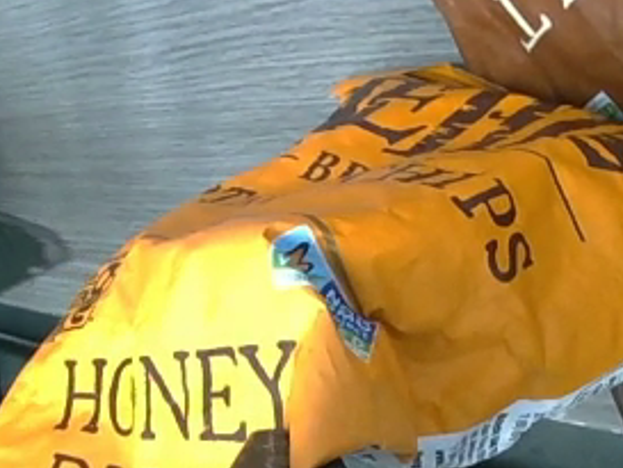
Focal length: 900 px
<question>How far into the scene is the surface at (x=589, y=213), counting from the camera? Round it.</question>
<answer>About 7 inches.</answer>
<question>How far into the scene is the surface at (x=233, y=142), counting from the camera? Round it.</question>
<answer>About 14 inches.</answer>
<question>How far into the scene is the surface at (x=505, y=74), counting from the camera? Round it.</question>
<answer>About 10 inches.</answer>
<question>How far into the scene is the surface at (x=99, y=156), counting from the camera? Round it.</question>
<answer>About 17 inches.</answer>
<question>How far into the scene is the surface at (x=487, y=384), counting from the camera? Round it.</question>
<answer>About 6 inches.</answer>
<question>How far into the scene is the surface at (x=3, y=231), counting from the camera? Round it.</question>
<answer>About 12 inches.</answer>
